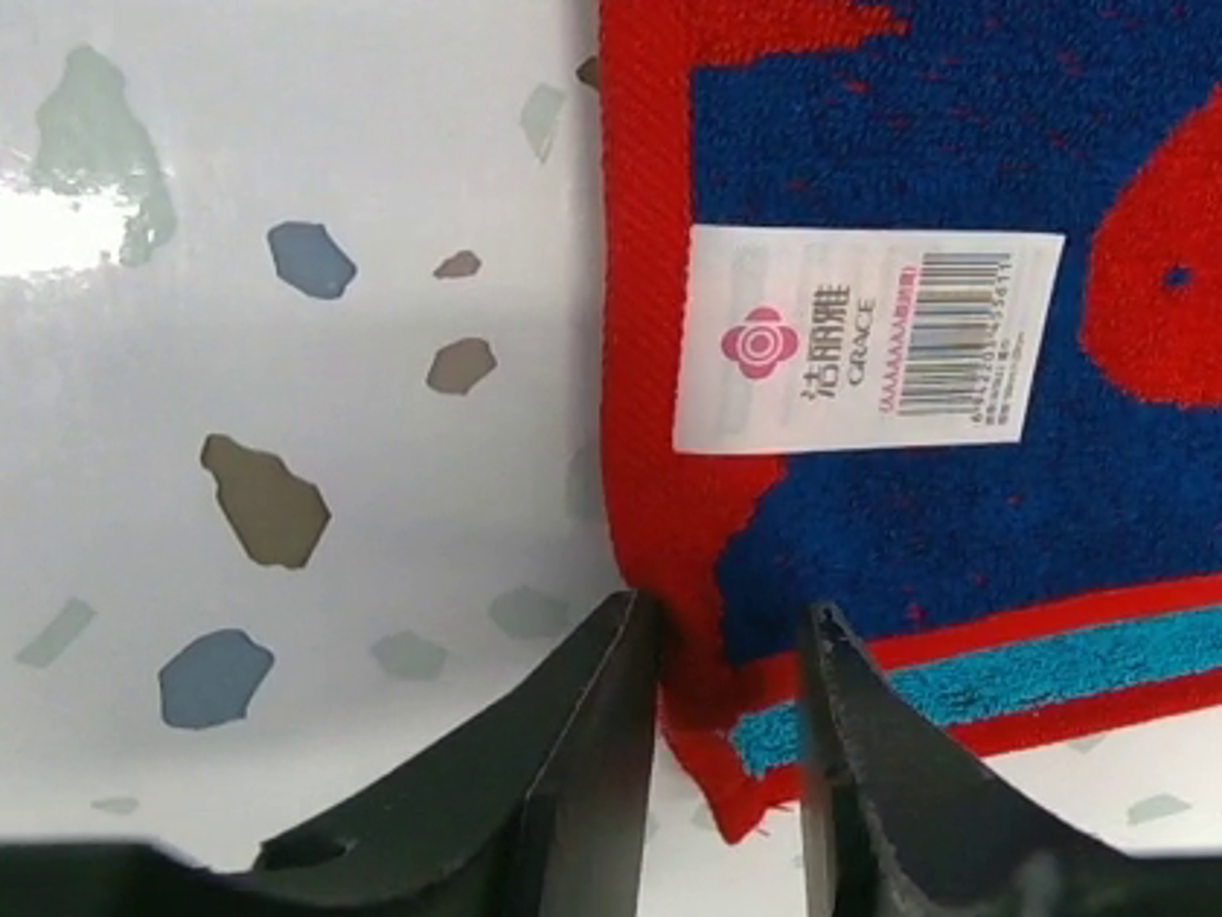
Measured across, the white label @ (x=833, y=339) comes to 3.0 cm.
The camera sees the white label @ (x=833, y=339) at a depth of 14.6 cm.
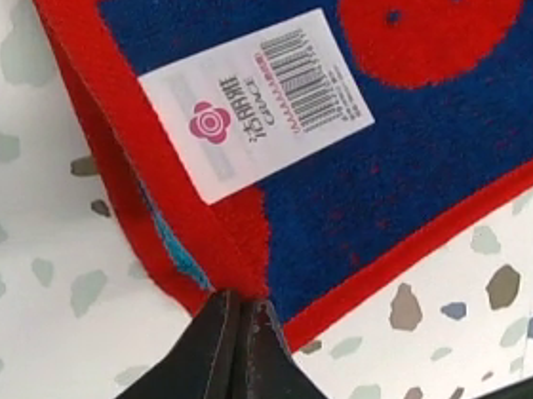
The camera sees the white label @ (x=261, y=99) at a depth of 17.7 cm.
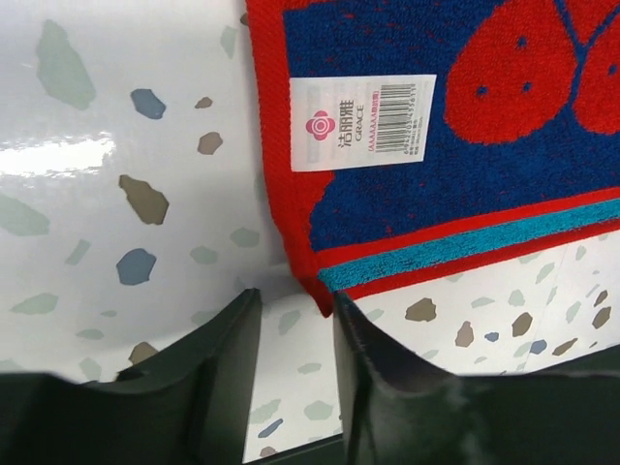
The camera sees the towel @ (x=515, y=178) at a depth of 15.8 cm.
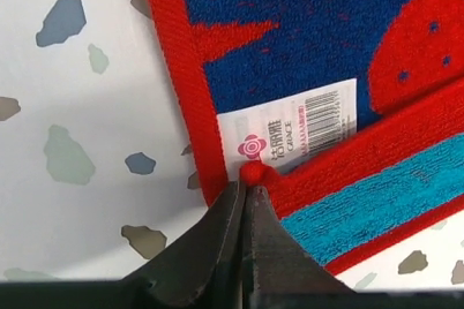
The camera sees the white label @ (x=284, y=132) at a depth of 15.6 cm.
